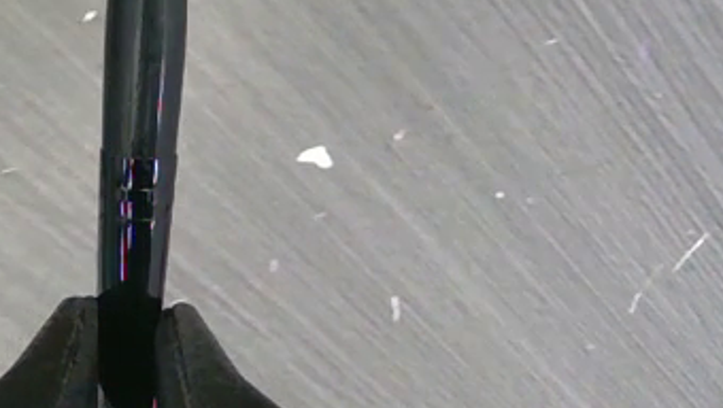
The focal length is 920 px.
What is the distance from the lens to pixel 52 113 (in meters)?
0.247

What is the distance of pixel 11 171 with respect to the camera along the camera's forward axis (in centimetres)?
24.8

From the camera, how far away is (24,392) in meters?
0.095

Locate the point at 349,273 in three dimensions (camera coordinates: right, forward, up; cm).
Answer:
(-0.5, 30.9, -2.3)

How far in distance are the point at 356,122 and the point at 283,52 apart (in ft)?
0.111

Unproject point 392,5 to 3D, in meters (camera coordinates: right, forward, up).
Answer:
(0.008, 0.280, 0.058)

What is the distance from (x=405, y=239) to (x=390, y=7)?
0.077 meters

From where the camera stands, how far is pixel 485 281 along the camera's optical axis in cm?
33.3

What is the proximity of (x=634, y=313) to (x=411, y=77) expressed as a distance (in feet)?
0.446

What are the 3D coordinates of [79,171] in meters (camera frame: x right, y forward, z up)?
(-0.081, 0.257, 0.010)

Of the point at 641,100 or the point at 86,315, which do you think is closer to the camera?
the point at 86,315

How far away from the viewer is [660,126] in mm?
338

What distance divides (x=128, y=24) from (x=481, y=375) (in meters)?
0.250

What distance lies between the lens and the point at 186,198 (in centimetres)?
27.5

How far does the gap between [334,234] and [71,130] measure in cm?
9.3

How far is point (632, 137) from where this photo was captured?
335 millimetres

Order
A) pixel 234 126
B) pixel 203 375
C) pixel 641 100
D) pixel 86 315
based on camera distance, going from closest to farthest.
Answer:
pixel 203 375
pixel 86 315
pixel 234 126
pixel 641 100

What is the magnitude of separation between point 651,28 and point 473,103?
6.4 centimetres

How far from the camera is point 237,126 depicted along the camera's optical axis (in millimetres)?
273

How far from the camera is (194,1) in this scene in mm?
253

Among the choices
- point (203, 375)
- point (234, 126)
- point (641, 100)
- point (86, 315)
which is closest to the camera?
point (203, 375)

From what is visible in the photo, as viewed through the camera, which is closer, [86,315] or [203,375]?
[203,375]
